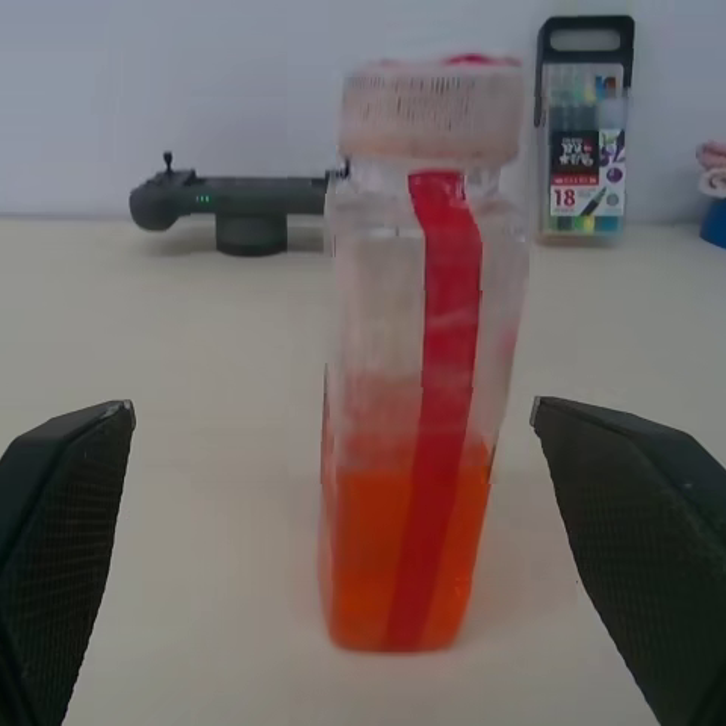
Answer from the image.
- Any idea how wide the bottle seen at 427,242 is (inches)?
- 1.6 in
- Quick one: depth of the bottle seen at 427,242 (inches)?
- 4.8 in
